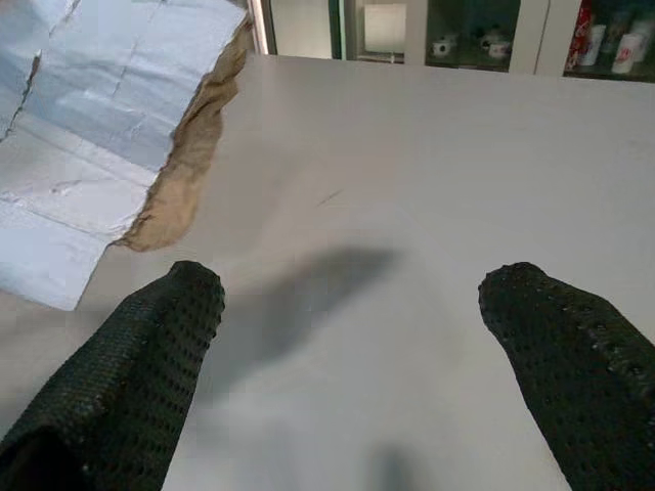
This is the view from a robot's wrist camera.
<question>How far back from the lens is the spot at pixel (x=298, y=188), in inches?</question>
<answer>13.4</answer>
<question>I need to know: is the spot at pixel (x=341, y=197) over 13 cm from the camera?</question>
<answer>Yes.</answer>
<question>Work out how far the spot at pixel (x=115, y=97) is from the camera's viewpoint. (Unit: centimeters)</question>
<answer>14.1</answer>
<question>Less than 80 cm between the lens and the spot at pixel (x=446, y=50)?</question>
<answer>No.</answer>
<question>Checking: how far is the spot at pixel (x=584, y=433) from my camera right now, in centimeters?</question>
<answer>6.7</answer>
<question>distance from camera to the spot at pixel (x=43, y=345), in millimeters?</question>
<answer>217</answer>
